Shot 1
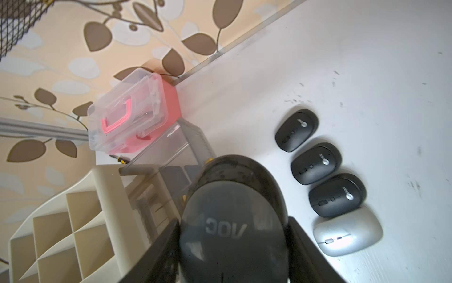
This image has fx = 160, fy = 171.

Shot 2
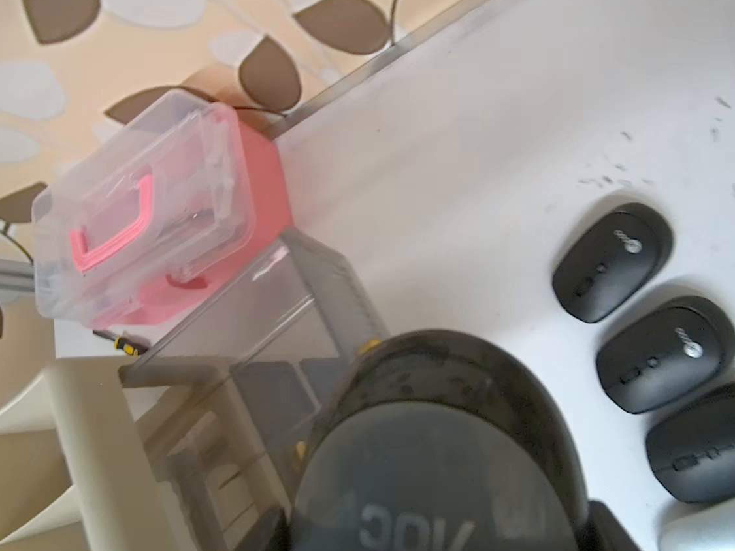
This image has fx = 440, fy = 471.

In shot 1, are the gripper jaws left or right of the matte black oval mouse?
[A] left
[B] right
[A] left
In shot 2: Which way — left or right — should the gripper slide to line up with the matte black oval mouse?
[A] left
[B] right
[B] right
